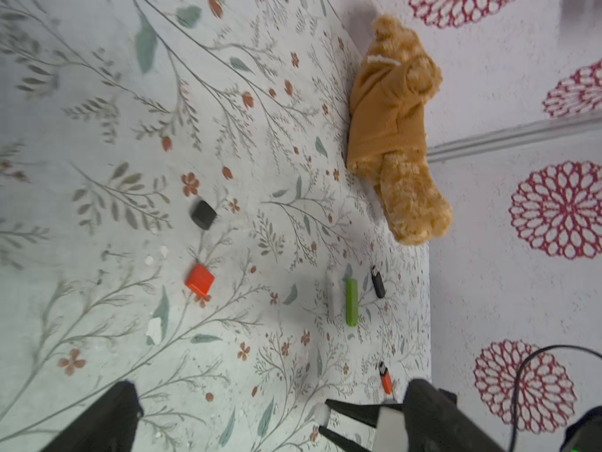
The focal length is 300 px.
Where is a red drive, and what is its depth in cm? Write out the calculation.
Position in the image: (382, 366)
Edge pixels: (381, 361), (390, 395)
Size in the image = sqrt((390 - 381)^2 + (395 - 361)^2) = 35 px
Physical size ≈ 5.5 cm
Depth = focal length * physical size / size in the image = 300 * 5.5 / 35 = 47.1 cm
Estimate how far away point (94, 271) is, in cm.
17.3
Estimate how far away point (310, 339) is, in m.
0.336
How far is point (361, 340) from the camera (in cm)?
43.8
